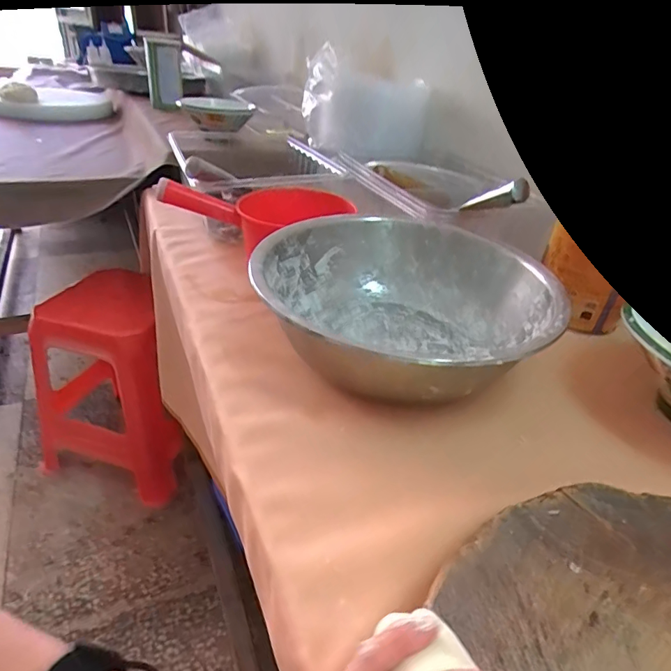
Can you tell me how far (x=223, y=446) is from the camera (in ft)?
1.427

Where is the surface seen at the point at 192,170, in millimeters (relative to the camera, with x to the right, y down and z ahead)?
(-214, -247, 698)

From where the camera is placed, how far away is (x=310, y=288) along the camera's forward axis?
0.635 metres

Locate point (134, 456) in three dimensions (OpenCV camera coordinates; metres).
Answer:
(-0.516, 0.312, 1.200)

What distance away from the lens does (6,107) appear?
147.6cm

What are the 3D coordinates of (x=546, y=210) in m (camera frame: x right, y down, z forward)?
(0.368, -0.218, 0.813)

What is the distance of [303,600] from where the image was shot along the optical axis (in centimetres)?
31.4

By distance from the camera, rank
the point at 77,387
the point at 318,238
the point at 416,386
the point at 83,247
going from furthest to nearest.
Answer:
the point at 83,247 → the point at 77,387 → the point at 318,238 → the point at 416,386

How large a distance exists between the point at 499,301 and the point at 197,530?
37.82 inches

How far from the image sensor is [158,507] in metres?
1.200

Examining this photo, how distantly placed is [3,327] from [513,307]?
1.409 m

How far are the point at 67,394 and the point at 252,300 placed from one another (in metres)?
0.892

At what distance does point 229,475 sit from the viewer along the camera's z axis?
0.411 metres

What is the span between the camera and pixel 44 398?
116.5cm

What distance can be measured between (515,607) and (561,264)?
0.472m

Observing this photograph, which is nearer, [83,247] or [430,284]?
[430,284]

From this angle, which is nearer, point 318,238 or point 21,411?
point 318,238

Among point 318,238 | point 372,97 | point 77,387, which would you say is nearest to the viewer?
point 318,238

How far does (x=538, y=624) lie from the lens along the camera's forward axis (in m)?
0.276

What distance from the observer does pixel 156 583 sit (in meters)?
1.022

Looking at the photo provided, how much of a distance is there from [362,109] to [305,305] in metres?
0.619

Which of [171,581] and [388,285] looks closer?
[388,285]

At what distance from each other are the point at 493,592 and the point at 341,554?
0.347 ft
